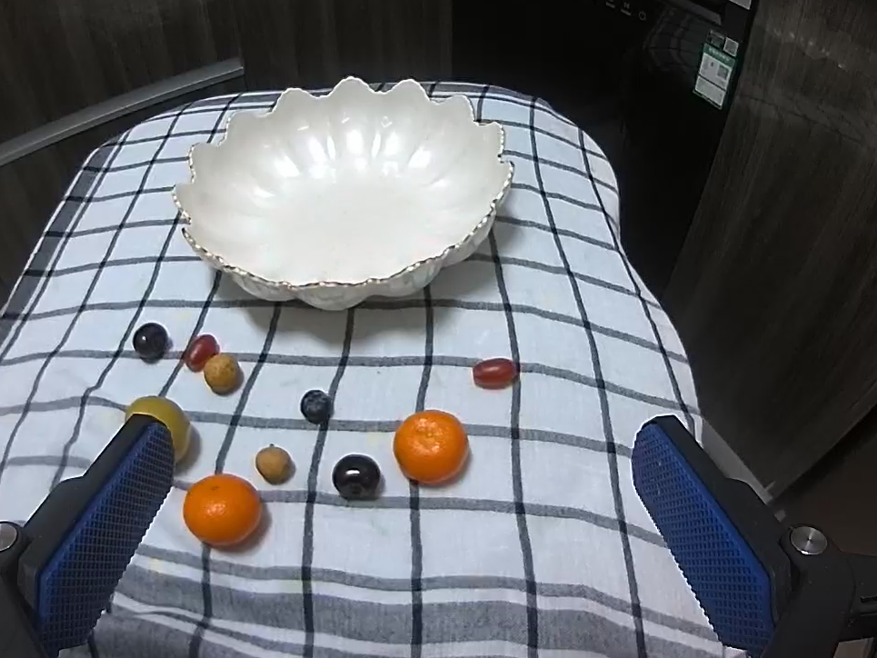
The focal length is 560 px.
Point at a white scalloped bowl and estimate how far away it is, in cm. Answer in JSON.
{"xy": [352, 194], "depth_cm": 52.0}
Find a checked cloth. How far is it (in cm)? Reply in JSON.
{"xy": [493, 636], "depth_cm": 23.8}
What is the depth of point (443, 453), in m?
0.303
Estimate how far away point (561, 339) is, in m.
0.389
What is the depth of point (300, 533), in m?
0.295
